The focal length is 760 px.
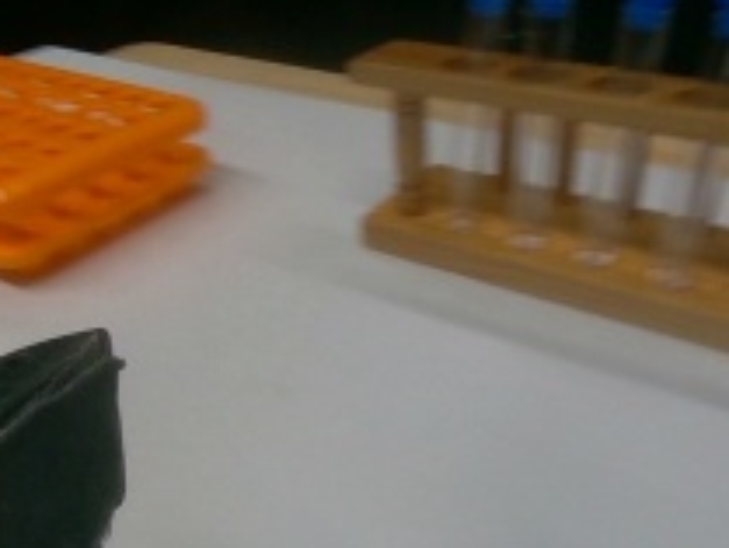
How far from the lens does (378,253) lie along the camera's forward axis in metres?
0.346

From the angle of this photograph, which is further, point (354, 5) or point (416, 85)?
point (354, 5)

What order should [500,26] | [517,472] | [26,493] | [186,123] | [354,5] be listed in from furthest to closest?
[354,5]
[186,123]
[500,26]
[517,472]
[26,493]

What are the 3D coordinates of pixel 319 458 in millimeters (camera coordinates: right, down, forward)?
(-14, 59, 240)

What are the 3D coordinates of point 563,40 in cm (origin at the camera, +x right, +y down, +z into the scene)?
(7.2, -8.4, 27.4)

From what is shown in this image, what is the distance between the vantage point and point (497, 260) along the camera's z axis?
309mm

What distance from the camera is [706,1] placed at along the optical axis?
1932 mm

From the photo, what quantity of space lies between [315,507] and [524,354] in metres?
0.099

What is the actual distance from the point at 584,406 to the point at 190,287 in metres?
0.175

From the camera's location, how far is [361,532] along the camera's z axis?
214 mm

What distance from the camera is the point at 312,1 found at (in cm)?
162.0

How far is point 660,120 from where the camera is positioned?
24.5cm

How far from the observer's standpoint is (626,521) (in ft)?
0.683

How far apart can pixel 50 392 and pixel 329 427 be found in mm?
183

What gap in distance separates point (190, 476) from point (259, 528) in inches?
1.31

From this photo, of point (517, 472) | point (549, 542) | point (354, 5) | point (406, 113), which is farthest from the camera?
point (354, 5)

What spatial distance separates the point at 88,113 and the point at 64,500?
0.346 metres

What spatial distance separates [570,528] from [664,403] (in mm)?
65

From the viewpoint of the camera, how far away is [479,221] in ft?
1.087

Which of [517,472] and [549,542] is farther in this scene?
[517,472]

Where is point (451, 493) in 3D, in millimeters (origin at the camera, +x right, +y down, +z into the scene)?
(26, 66, 223)

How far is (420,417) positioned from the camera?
9.92 inches

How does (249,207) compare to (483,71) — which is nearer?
(483,71)
